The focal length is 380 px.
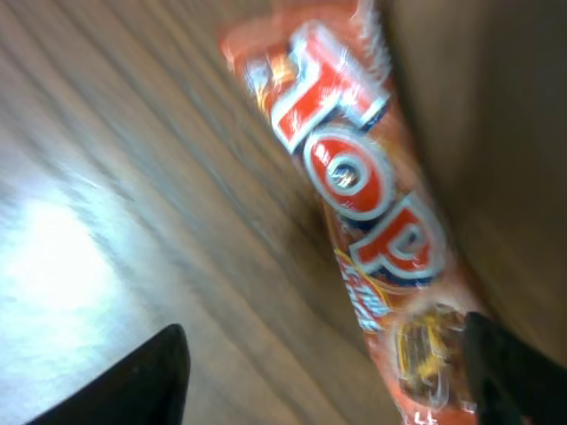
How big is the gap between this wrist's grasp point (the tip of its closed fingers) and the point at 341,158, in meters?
0.057

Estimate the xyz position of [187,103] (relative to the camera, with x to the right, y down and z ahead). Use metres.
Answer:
(-0.034, -0.039, 0.141)

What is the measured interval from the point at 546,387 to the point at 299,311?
0.104 meters

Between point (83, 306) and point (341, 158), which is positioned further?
point (83, 306)

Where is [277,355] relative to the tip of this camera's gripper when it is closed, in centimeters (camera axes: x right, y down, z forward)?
(-1.0, 2.5, 6.4)

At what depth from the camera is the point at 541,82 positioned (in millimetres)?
144

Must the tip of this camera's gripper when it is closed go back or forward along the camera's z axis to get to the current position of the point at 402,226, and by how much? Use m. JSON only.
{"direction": "forward", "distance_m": 0.028}

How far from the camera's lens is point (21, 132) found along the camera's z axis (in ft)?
0.462

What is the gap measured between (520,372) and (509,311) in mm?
109

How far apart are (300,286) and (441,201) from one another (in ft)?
0.218

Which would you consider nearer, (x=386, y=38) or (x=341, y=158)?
(x=341, y=158)

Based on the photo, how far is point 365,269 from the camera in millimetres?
130

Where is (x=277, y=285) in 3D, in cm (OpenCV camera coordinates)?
(-0.2, 2.9, 15.3)

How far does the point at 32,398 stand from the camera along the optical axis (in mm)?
157

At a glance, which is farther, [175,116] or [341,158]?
[175,116]

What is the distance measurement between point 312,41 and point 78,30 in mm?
82

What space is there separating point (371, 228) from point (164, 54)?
0.309ft

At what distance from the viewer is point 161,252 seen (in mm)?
149

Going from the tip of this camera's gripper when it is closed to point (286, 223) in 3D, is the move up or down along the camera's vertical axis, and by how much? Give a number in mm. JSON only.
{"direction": "up", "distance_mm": 30}

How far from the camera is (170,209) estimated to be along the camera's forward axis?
147 mm

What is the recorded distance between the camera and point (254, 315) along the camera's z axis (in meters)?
0.155

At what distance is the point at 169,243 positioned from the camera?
149 millimetres

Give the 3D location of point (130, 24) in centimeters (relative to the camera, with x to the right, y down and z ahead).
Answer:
(-5.3, -6.5, 13.6)

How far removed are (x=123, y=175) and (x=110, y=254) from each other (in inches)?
1.19

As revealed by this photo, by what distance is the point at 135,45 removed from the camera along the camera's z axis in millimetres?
137
